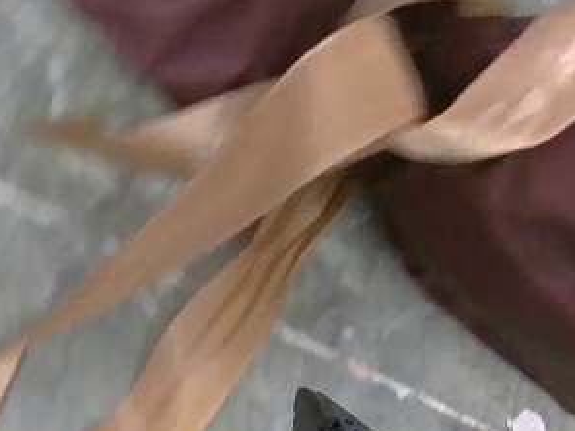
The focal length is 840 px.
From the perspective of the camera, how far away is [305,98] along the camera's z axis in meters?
0.196

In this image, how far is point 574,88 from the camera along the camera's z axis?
0.695 ft

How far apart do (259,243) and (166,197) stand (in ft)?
0.105

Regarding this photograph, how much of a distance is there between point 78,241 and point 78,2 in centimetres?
7.5

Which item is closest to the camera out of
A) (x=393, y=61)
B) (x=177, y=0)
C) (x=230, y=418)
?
(x=393, y=61)

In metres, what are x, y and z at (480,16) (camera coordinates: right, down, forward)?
(0.051, -0.053, 0.245)

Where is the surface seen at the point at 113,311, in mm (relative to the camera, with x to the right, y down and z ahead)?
(-55, 30, 260)

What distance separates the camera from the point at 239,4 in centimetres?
22.5

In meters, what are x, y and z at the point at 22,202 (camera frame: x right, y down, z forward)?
(-0.083, -0.004, 0.255)

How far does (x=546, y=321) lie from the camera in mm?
202

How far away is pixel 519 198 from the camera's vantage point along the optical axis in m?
0.207

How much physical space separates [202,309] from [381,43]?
0.101m

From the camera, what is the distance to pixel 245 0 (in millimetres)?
225

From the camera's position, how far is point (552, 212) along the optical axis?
20.9cm

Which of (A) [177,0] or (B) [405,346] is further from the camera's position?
(B) [405,346]

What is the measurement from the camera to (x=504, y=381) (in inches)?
10.67

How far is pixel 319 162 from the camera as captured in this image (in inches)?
7.56

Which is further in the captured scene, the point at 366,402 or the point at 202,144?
the point at 366,402

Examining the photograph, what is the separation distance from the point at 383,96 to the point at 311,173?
24 millimetres

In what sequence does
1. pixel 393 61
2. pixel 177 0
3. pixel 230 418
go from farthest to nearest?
pixel 230 418, pixel 177 0, pixel 393 61

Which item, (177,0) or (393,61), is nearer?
(393,61)

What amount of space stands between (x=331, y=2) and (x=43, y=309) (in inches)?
4.83
